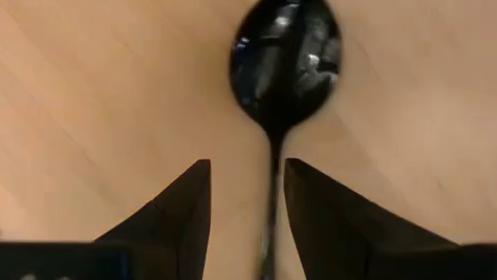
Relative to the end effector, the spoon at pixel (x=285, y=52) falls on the right.
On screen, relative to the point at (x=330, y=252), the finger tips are higher.
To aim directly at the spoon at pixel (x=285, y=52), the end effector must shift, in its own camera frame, up.
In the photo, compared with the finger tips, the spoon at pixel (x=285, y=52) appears higher.
